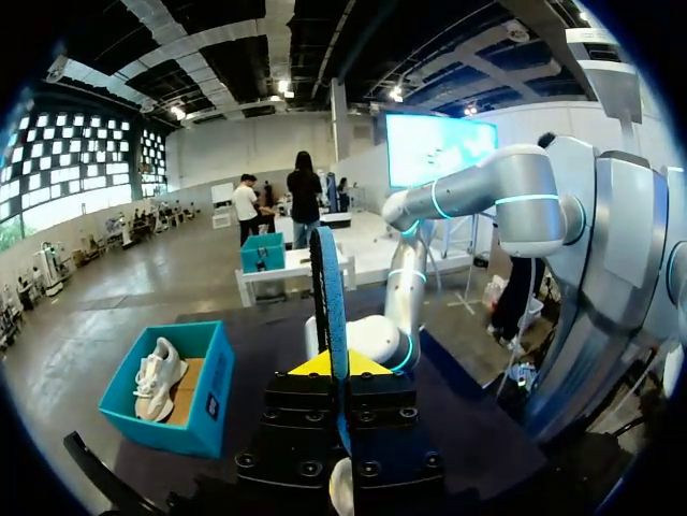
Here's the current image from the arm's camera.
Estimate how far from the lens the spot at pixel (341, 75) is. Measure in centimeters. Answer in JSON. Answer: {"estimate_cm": 451.5}
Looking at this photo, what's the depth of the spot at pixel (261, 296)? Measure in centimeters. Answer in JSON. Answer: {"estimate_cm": 159.2}
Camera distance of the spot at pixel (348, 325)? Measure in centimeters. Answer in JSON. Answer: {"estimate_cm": 45.1}
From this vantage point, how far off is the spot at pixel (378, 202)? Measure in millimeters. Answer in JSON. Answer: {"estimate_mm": 6027}
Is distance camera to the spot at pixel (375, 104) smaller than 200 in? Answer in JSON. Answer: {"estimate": false}
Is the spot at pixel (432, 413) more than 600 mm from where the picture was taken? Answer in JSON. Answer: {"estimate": false}
